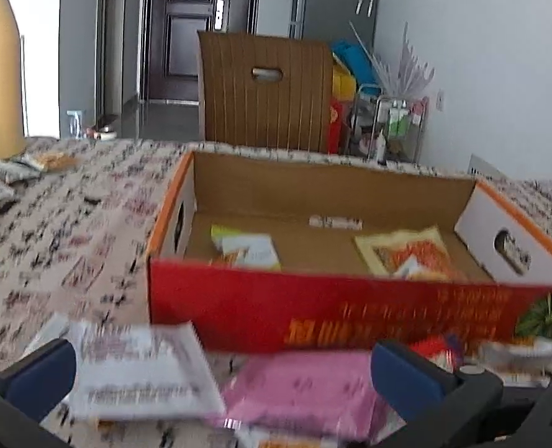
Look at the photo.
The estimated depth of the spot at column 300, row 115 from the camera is 126.8 centimeters.
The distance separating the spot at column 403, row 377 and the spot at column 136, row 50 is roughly 471.5 centimeters.
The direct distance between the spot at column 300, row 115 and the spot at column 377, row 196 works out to 82.3 centimeters.
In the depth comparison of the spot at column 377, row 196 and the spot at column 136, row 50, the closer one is the spot at column 377, row 196.
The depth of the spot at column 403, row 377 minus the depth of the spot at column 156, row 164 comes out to -50.7 centimeters.
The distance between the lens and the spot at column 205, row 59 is 114.0 centimeters.
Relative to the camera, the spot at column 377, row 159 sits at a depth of 218.2 centimeters.
